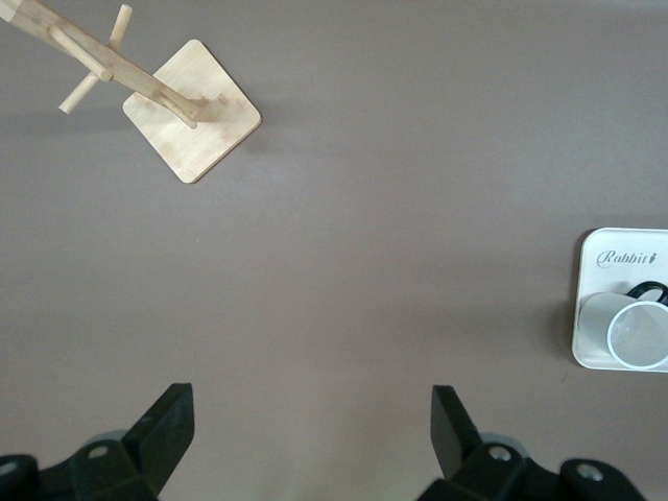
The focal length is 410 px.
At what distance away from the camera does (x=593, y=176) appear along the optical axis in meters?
0.606

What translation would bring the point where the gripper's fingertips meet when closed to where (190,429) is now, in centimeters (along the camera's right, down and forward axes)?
(-4.4, 0.3, -1.5)

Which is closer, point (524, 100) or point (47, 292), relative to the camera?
point (524, 100)

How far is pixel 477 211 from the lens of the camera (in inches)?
24.42

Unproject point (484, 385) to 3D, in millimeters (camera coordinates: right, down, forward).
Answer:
(237, 210, 647)

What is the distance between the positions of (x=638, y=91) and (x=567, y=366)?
0.428m

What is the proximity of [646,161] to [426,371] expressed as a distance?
460 millimetres

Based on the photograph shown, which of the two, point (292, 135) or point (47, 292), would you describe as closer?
point (292, 135)

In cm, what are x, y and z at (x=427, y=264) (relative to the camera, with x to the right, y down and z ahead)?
(14.1, 1.5, 63.2)

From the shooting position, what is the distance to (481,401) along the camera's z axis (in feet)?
2.131

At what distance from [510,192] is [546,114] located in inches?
4.93

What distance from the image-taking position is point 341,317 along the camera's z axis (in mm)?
648

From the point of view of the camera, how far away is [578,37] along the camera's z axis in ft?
1.918

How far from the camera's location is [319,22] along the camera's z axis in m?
0.603

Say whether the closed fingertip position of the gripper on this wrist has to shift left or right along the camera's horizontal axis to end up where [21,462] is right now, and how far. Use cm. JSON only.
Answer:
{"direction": "left", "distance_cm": 6.8}

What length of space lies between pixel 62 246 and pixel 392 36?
62.3 cm

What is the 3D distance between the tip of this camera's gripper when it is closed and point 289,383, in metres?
0.526

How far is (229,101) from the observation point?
614mm

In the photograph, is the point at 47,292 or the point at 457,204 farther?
the point at 47,292

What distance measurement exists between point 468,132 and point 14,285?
30.57 inches

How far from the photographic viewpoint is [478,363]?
0.644 meters

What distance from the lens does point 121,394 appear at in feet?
2.233

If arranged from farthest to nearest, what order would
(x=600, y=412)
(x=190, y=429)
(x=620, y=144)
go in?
1. (x=600, y=412)
2. (x=620, y=144)
3. (x=190, y=429)

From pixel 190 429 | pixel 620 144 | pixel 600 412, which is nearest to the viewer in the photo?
pixel 190 429

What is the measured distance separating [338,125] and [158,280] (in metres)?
0.381

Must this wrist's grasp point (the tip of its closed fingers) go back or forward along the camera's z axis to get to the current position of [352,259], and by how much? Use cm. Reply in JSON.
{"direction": "forward", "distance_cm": 47.3}

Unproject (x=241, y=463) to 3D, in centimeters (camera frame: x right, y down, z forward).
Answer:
(-16.3, 35.5, 68.3)
